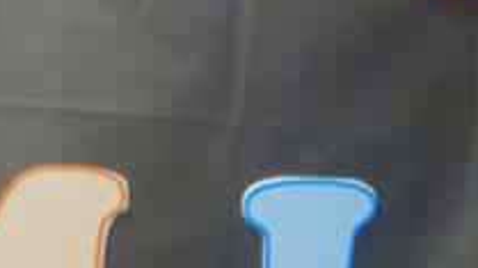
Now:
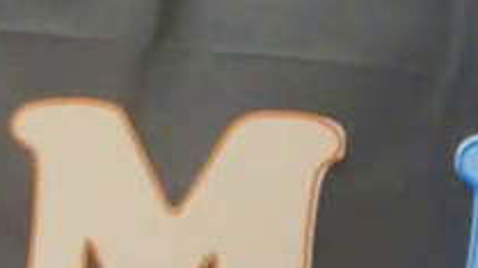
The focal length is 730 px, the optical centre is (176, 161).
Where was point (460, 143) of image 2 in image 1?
[246, 188]
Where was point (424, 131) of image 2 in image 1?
[209, 178]
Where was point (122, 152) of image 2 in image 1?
out of view
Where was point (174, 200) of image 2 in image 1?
out of view
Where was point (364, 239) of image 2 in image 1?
out of view
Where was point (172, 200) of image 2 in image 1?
out of view
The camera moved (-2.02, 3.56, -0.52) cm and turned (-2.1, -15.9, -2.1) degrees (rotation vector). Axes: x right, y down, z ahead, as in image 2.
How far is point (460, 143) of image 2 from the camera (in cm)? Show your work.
Match in image 1: (246, 188)
Lens distortion: too large to triangulate
Depth ≈ 81.3 cm
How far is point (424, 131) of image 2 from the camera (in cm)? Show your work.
Match in image 1: (209, 178)
Lens distortion: too large to triangulate
Depth ≈ 81.7 cm
